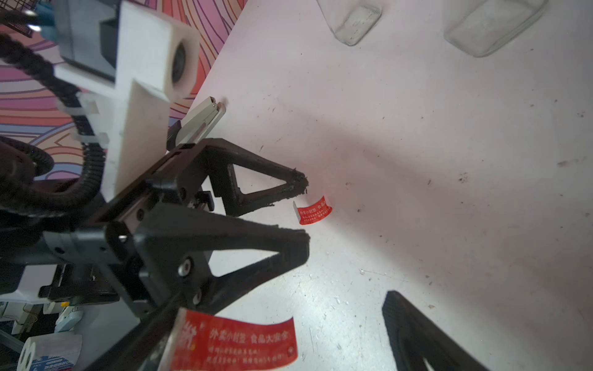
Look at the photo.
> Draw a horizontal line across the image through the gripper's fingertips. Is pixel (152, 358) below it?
yes
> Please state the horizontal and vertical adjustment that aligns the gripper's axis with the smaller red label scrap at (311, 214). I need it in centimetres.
2.8 cm right; 4.9 cm down
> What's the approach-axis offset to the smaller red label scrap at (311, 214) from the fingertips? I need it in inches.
about 5.6 in
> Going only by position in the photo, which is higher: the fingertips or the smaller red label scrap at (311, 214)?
the smaller red label scrap at (311, 214)
